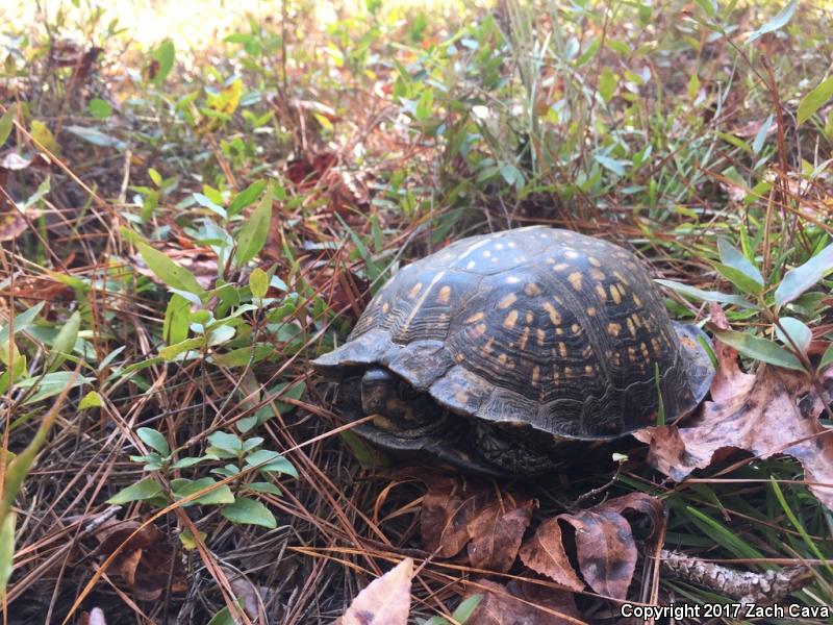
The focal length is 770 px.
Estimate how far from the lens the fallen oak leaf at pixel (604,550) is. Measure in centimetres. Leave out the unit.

23.2

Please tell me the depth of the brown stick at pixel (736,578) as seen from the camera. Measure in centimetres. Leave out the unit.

21.7

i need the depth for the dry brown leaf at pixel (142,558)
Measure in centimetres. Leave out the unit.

23.6

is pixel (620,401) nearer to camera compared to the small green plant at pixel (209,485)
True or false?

False

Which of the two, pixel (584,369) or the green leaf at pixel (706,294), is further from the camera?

pixel (584,369)

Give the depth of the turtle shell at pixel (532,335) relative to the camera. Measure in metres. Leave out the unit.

0.268

